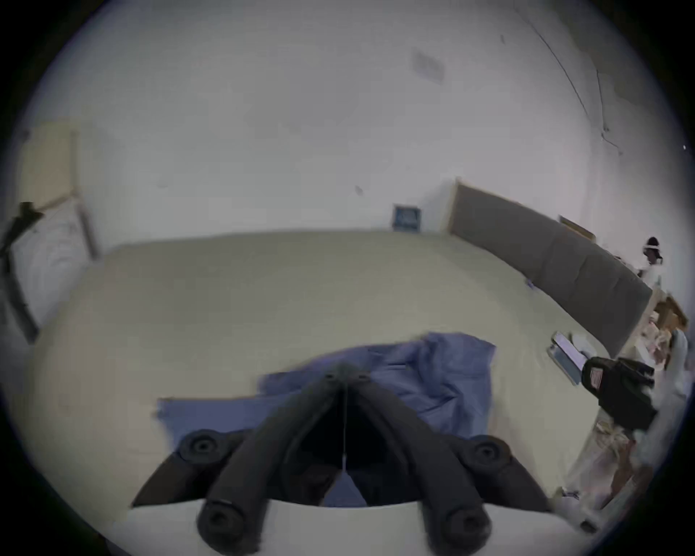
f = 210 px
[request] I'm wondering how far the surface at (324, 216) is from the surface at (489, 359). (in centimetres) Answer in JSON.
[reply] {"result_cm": 88.6}
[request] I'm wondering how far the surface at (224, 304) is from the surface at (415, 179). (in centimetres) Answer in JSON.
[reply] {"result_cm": 105.4}
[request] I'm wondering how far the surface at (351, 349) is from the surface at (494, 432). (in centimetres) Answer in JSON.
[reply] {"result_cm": 29.5}
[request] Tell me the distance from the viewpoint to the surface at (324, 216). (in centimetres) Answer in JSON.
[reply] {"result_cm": 96.3}
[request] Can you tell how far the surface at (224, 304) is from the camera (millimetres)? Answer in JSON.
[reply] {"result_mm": 428}
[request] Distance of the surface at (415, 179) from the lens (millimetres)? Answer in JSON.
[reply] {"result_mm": 993}
